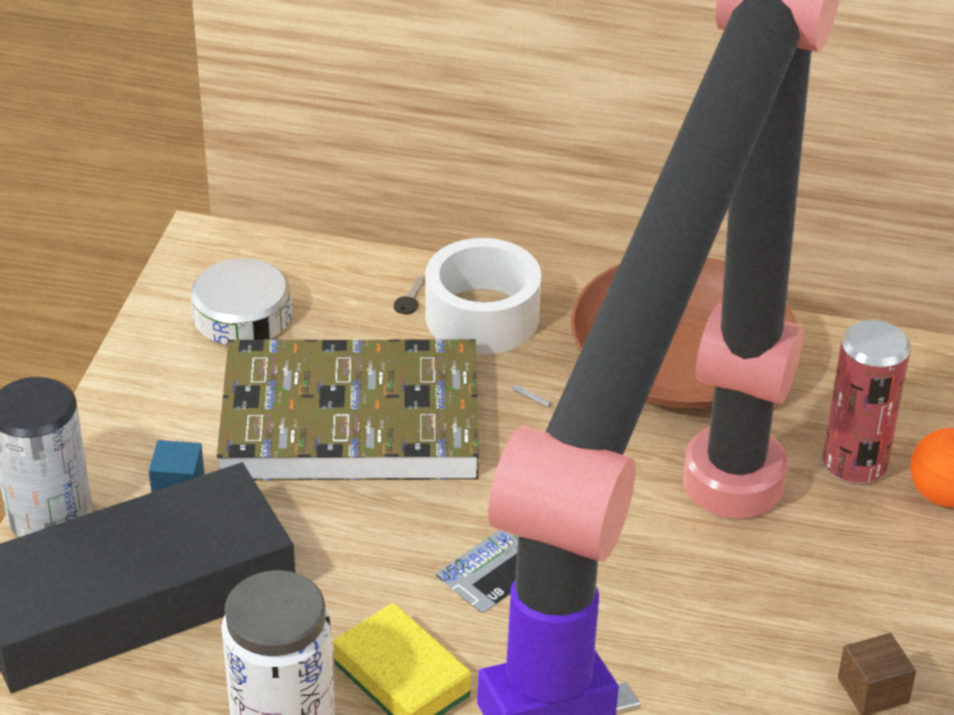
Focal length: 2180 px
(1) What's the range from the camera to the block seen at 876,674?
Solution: 1.5 m
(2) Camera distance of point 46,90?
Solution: 3.6 m
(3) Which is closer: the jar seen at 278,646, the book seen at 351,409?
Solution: the jar
